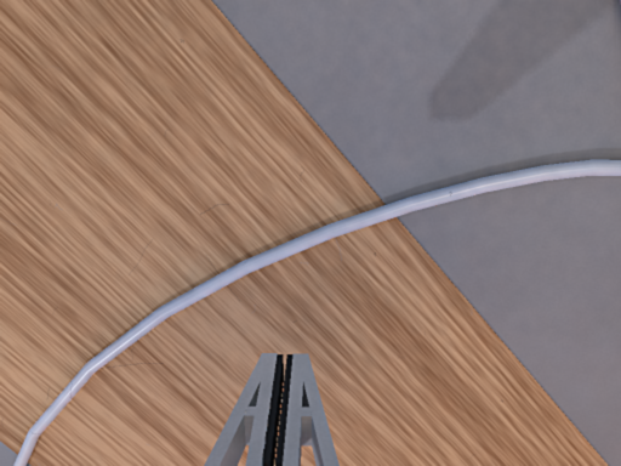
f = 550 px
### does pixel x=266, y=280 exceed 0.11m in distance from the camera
yes

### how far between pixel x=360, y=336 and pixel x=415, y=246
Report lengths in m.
0.04m

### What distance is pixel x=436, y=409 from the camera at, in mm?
231mm

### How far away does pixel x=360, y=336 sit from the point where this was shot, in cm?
22cm

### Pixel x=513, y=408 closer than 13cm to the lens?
no

